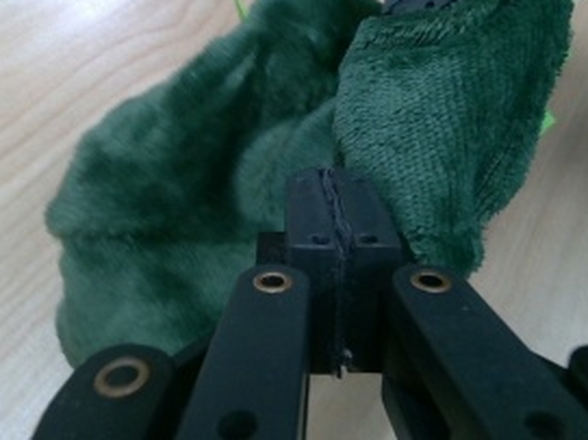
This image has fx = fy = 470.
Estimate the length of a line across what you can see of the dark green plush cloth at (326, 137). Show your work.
Actual size ≈ 14.1 cm
Endpoints: (48, 213), (555, 75)
Apparent size = √((555 − 48)² + (213 − 75)²) = 525 px
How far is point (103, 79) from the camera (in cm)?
22.0
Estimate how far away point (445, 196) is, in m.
0.10
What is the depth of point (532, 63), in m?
0.12
